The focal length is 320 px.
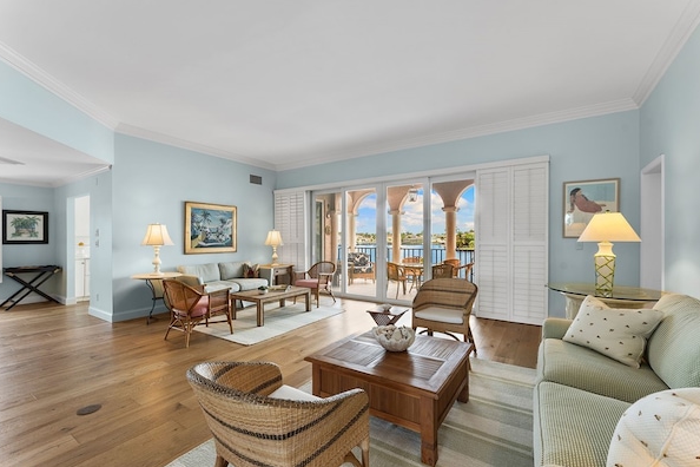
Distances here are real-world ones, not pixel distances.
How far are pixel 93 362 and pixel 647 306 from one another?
523 centimetres

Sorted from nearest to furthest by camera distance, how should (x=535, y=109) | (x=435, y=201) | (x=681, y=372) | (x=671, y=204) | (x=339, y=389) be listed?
(x=681, y=372), (x=339, y=389), (x=671, y=204), (x=535, y=109), (x=435, y=201)

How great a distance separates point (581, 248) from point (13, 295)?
31.1 ft

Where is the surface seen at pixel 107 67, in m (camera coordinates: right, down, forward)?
(-2.40, -1.63, 3.15)

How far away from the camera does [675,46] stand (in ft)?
9.60

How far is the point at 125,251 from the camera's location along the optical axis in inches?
190

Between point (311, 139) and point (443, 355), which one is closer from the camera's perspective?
point (443, 355)

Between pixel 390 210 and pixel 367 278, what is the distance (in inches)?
57.8

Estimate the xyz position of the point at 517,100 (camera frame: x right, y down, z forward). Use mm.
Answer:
(2107, -1663, 4157)

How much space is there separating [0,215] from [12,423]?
5.92 meters

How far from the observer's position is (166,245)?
527 cm

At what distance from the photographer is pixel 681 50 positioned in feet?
9.46

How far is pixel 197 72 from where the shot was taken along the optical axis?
3298mm

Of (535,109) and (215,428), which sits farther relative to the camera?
(535,109)

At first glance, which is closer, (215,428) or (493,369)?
(215,428)

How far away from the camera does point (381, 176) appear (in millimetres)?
6084

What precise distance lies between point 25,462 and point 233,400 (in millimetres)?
1745

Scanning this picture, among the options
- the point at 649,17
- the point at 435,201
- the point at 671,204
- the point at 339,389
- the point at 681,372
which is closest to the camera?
the point at 681,372

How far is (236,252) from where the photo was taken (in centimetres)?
651

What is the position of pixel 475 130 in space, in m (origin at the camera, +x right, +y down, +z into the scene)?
(1.95, -1.60, 5.12)

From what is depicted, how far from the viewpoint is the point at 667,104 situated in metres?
3.22

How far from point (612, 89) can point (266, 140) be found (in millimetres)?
4841

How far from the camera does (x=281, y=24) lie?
8.55 ft
